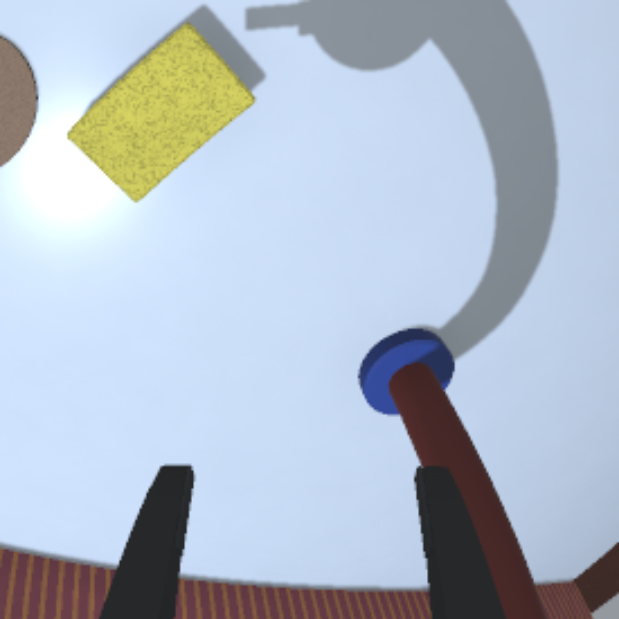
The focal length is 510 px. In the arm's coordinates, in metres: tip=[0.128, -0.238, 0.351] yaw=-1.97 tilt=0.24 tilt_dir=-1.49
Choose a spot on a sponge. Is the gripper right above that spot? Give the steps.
Sponge: pixel (160, 113)
Spot straight below the gripper: (219, 149)
Error right in the picture ≈ -0.034 m
Error up in the picture ≈ 0.036 m
Picture right, in the arm's axes = (cos(yaw), sin(yaw)) = (cos(-1.97), sin(-1.97)) = (-0.389, -0.921)
Picture up, in the arm's axes = (-sin(yaw), cos(yaw)) = (0.921, -0.389)
Move = error right × picture right + error up × picture up = -0.034 × (-0.389, -0.921) + 0.036 × (0.921, -0.389) = (0.046, 0.017) m
Goal = tip + move = (0.128, -0.238) + (0.046, 0.017) = (0.174, -0.221) m
Length of the move = √(0.046² + 0.017²) = 0.049 m
Lined up (within 0.02 m)? 0.049 ≥ 0.02, so no
